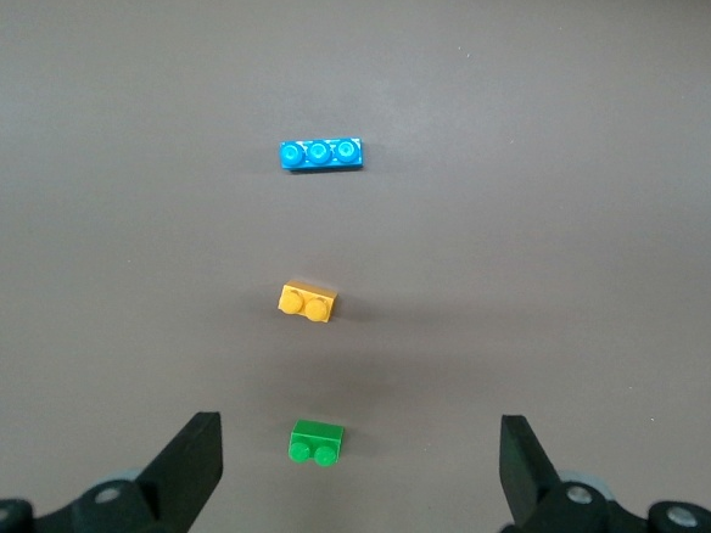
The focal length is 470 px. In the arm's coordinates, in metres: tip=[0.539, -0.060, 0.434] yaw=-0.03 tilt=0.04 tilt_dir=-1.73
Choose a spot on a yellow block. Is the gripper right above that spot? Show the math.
Yellow block: at (308, 302)
Spot straight below the gripper: (387, 250)
Gap right in the image ≈ -0.094 m
Gap up in the image ≈ -0.054 m
Image right, in the arm's axes = (cos(yaw), sin(yaw)) = (cos(-0.03), sin(-0.03)) = (1.000, -0.030)
Image up, in the arm's axes = (-sin(yaw), cos(yaw)) = (0.030, 1.000)
Move = gap right × image right + gap up × image up = -0.094 × (1.000, -0.030) + (-0.054) × (0.030, 1.000) = (-0.096, -0.051) m
Target = tip + move = (0.539, -0.060) + (-0.096, -0.051) = (0.443, -0.111) m
Distance to move = √((-0.096)² + (-0.051)²) = 0.109 m
Lined up (within 0.02 m)? 0.109 ≥ 0.02, so no
